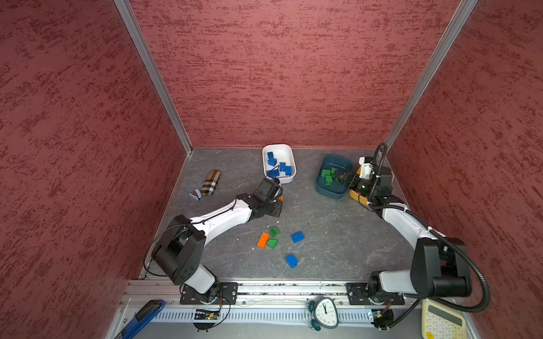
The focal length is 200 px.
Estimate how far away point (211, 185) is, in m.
1.031
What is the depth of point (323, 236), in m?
0.901
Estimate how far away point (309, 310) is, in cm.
69.9
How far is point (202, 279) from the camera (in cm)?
59.2
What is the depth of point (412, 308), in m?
0.702
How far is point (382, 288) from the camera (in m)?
0.642
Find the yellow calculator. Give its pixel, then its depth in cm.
(439, 321), 68.8 cm
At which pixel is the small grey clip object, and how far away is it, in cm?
(196, 195), 100.9 cm
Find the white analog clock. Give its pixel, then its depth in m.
(322, 312), 0.691 m
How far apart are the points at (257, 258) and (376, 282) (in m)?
0.445
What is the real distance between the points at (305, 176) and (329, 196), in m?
0.166
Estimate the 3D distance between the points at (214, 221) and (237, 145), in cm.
81.4
